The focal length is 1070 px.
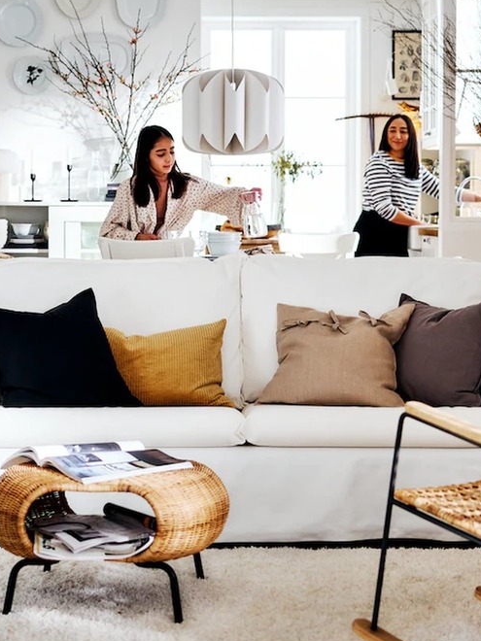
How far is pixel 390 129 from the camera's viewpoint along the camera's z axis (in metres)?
5.71

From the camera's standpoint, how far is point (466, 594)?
2795mm

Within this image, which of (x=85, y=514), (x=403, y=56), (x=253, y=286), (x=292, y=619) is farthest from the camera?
(x=403, y=56)

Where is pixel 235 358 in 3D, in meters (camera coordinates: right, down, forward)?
(-0.02, 0.13, 3.69)

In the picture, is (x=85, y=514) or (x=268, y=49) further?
(x=268, y=49)

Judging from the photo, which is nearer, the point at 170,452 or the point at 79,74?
the point at 170,452

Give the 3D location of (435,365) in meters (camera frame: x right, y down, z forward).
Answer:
(0.62, 0.14, 3.42)

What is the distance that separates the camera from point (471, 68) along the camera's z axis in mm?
6840

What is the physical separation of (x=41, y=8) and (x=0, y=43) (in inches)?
13.8

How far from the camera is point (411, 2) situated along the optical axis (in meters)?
9.46

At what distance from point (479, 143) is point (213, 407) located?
13.4 feet

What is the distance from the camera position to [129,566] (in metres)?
3.04

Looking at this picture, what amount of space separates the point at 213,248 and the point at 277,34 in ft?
17.5

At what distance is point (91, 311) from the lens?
3.50m

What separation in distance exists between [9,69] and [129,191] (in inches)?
91.2

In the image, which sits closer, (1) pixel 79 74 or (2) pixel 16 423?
(2) pixel 16 423

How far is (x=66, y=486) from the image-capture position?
2.52 m

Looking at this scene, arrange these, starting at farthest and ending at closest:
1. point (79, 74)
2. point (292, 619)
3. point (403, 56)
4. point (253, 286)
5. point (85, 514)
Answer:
point (403, 56) → point (79, 74) → point (253, 286) → point (85, 514) → point (292, 619)

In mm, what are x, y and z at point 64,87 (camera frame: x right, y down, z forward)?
(-1154, -1527, 6997)

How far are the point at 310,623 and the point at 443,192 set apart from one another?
476cm

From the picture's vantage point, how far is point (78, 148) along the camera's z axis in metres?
7.04

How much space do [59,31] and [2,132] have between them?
76cm

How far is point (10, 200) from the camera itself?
22.2 ft
